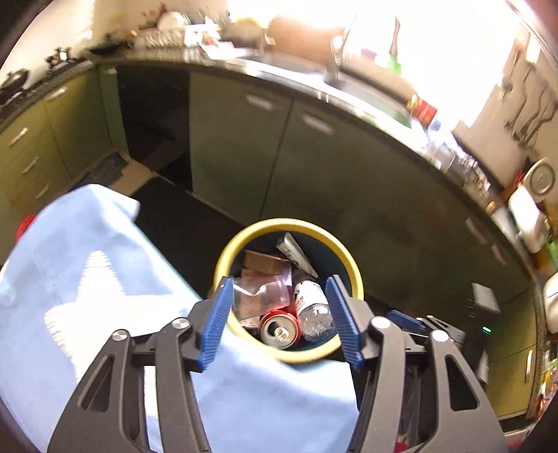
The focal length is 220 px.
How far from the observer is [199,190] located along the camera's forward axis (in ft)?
3.468

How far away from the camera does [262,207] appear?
3.033 feet

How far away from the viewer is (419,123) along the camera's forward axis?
0.659 m

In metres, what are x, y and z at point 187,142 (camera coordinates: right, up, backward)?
(-0.391, 0.383, -0.833)

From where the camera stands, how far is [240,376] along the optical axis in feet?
0.623

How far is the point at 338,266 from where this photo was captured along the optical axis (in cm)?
38.3

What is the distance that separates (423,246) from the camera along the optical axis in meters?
0.659

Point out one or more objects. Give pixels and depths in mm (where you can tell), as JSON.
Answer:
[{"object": "white wrapper", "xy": [296, 252], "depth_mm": 395}, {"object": "clear bottle", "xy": [312, 310]}, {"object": "crumpled clear cup", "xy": [265, 293]}, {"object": "red can", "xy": [279, 329], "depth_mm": 306}, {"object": "light blue cloth", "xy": [87, 279]}, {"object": "trash bin", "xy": [223, 257], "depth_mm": 320}]

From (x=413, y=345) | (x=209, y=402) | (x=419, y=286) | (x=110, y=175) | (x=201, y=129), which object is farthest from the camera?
(x=110, y=175)

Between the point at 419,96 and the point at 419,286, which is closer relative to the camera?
the point at 419,96

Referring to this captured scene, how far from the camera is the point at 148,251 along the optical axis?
0.245m

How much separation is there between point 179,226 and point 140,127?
1.974 feet

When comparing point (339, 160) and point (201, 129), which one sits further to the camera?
point (201, 129)

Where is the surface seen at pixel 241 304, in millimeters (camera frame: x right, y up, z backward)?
(-53, -112, -308)

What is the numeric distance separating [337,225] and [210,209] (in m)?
0.676

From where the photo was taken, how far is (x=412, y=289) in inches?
33.46

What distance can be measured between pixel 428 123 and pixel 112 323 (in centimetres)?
113.6

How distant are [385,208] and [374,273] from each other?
381 millimetres
